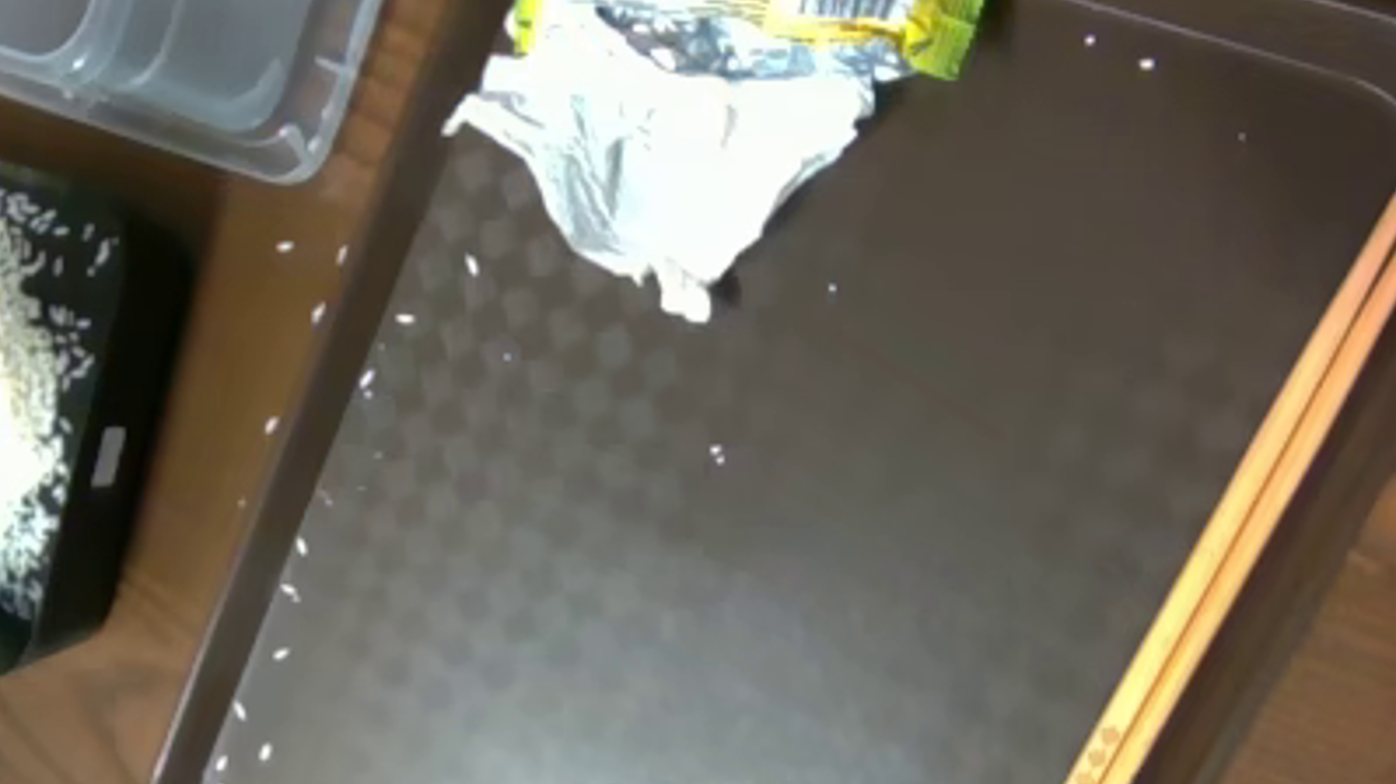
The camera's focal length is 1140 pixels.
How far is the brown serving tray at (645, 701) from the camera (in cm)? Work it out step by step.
Real span ~ 30.6 cm
Opposite edges: (332, 328), (1260, 693)
Span in pixels = sqrt((1260 - 332)**2 + (693 - 328)**2) = 997 px
Depth = focal length * real span / span in pixels = 1140 * 30.6 / 997 = 35.0 cm
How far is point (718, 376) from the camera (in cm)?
35.3
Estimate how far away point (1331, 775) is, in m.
0.295
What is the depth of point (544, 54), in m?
0.336
